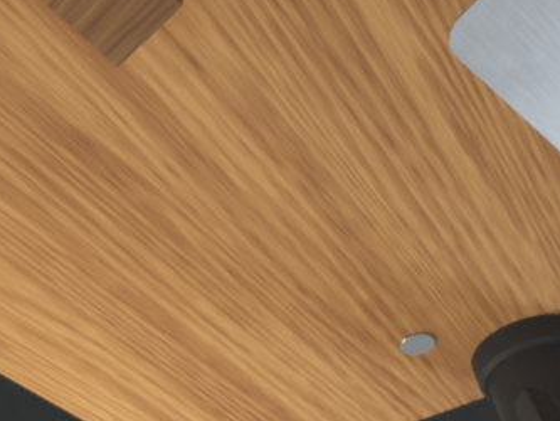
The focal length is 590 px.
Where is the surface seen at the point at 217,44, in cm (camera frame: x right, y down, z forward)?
(-3.0, -7.8, 28.2)

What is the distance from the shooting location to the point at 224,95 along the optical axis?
30.0cm

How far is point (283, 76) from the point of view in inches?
11.65

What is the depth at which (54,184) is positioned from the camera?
326 mm

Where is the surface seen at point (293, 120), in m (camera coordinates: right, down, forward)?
(0.007, -0.047, 0.312)

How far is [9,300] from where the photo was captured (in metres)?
0.38

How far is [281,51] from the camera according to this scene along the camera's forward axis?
28.7 centimetres

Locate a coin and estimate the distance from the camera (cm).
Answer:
[417, 344], 43.9 cm

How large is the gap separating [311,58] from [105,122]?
0.11m

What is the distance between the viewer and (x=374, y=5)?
0.910 ft

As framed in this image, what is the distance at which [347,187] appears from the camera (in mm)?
343

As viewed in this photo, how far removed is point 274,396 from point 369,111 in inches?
10.37

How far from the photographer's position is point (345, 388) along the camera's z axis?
0.47 m
